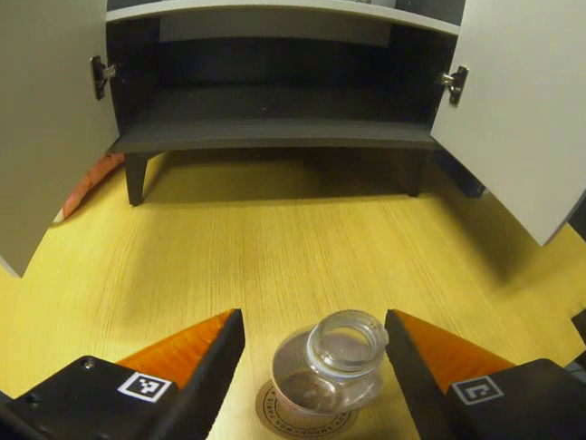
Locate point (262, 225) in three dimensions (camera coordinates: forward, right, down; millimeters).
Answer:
(414, -44, 9)

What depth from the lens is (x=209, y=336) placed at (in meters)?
0.124

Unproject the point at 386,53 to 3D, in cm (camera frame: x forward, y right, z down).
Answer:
(50.5, 19.6, -40.7)

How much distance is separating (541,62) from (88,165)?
1.624ft

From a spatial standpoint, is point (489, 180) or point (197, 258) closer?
point (489, 180)

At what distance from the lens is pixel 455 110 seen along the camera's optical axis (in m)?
0.318

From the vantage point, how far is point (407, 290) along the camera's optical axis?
0.339m

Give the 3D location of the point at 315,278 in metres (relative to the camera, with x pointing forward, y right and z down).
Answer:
(0.349, 0.027, 0.083)

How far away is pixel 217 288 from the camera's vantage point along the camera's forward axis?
330 mm

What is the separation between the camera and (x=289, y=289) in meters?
0.336

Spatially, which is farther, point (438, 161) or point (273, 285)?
point (438, 161)

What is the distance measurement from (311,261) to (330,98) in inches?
13.00

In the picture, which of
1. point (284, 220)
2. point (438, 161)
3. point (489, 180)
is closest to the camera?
point (489, 180)

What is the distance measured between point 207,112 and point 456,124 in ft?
1.190

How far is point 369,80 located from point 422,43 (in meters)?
0.193

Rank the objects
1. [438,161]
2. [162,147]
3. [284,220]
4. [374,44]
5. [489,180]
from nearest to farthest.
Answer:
[489,180], [162,147], [284,220], [374,44], [438,161]

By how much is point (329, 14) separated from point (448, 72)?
0.961ft

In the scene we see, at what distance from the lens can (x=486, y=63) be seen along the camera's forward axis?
23.7cm

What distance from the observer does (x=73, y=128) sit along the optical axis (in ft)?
0.717

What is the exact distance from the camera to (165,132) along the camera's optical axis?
1.151 ft

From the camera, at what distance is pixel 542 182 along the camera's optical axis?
204 mm

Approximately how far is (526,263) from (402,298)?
0.260 m

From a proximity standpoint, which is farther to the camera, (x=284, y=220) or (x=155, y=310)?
(x=284, y=220)
